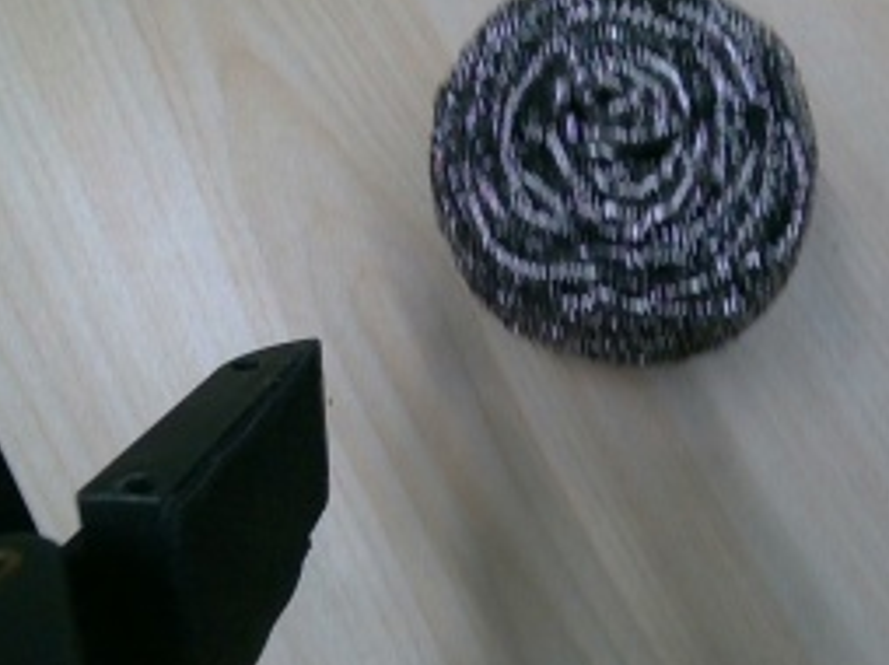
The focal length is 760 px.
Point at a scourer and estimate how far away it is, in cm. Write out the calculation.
Location: (624, 166)
Edge pixels: (432, 168), (813, 168)
Size in the image = 813 − 432 = 381 px
Physical size ≈ 5.4 cm
Depth = focal length × physical size ÷ size in the image = 760 × 5.4 ÷ 381 = 10.8 cm
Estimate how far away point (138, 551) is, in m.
0.061
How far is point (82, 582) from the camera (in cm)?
6.2
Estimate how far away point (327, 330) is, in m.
0.140
